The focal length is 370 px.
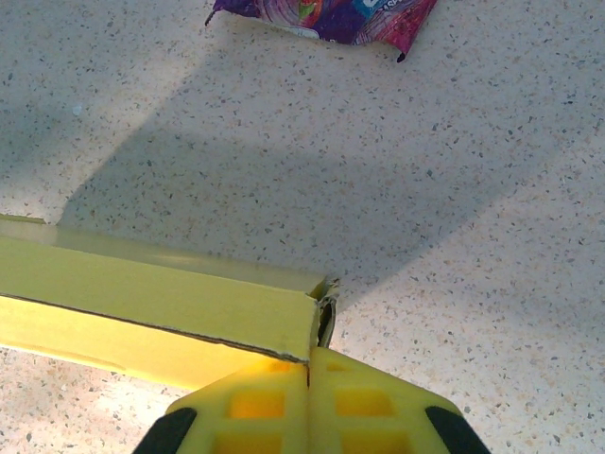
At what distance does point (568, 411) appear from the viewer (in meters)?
0.209

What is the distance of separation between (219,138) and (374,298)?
149 millimetres

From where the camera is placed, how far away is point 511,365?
0.216 metres

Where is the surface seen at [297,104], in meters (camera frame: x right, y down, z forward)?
(-0.005, -0.087, 0.254)

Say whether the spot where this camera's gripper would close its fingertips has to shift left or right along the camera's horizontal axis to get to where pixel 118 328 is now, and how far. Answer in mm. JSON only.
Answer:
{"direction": "left", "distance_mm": 48}

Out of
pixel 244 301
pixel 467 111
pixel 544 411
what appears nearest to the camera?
pixel 244 301

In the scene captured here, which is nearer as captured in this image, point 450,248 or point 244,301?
point 244,301

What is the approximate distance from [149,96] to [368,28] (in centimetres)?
15.8

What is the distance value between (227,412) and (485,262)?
0.204 meters

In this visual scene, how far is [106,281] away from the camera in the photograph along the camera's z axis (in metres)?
0.099

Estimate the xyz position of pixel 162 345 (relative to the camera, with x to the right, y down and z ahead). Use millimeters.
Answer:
(-36, 29, 94)

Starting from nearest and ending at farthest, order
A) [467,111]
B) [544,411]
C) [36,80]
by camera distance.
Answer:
[544,411] → [467,111] → [36,80]

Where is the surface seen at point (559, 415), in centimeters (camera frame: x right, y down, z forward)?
(14.6, 10.6, 20.9)

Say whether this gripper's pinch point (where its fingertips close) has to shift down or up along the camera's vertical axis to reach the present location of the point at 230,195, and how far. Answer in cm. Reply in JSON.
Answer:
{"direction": "up", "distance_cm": 5.8}

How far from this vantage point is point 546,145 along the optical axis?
0.234 m

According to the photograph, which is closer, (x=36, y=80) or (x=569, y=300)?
(x=569, y=300)

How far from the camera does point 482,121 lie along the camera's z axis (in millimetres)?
240

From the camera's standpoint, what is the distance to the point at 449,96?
245 mm

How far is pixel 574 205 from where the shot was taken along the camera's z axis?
8.93 inches

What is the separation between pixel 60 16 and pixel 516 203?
0.357m

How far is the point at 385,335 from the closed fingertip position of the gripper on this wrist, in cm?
14.3

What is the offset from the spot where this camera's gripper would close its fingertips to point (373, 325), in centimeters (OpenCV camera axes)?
(4.1, 2.4, 13.3)

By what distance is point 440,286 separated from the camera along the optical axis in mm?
226

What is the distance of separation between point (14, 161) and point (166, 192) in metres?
0.120

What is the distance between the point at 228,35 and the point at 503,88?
7.66 inches

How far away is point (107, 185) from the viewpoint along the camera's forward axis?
0.257 m

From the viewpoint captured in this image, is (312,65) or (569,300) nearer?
(569,300)
